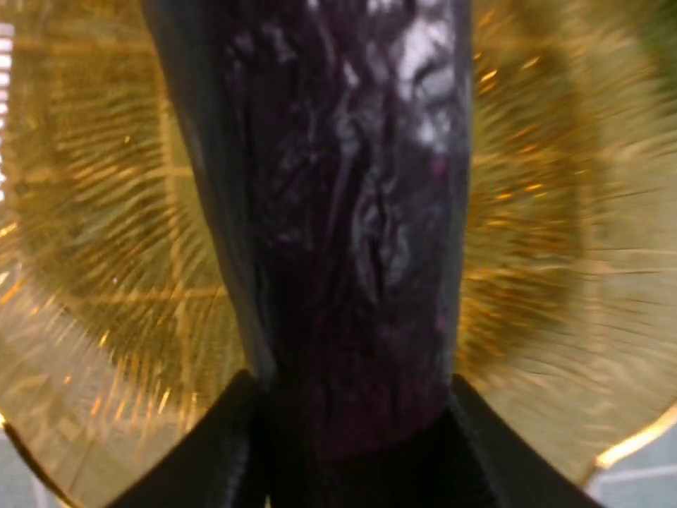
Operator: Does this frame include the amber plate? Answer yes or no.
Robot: Yes.
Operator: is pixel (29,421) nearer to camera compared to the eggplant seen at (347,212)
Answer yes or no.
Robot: No.
